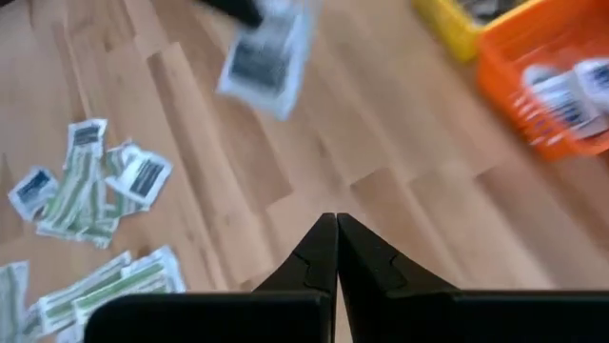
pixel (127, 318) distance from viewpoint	4 centimeters
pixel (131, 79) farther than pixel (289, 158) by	6 centimeters
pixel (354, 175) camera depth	27 centimeters
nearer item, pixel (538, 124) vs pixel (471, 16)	pixel (538, 124)
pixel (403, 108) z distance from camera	28 centimeters
